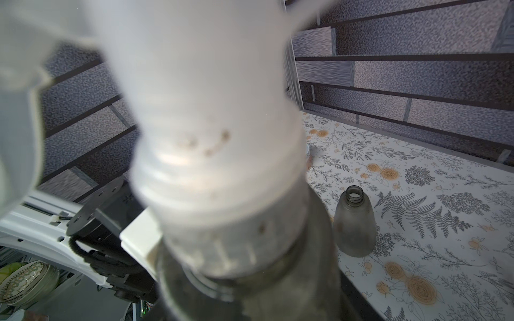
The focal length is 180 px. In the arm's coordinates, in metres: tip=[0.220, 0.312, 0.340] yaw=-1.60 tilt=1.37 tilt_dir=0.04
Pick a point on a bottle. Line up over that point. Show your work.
Bottle: pixel (354, 218)
Where the gripper would land: (260, 264)
Error right in the image ≈ 0.102 m
Error up in the image ≈ 0.143 m
Image right, in the arm's axes = (cos(yaw), sin(yaw)) = (cos(-1.60), sin(-1.60)) = (-0.029, -1.000)
Image up, in the arm's axes = (-sin(yaw), cos(yaw)) = (1.000, -0.029)
Move = error right × image right + error up × image up = 0.102 × (-0.029, -1.000) + 0.143 × (1.000, -0.029) = (0.140, -0.106) m
Target = tip + move = (0.220, 0.312) + (0.140, -0.106) = (0.360, 0.206) m
Distance to move = √(0.140² + (-0.106)²) = 0.176 m
Already lined up (within 0.02 m)? 0.176 ≥ 0.02, so no
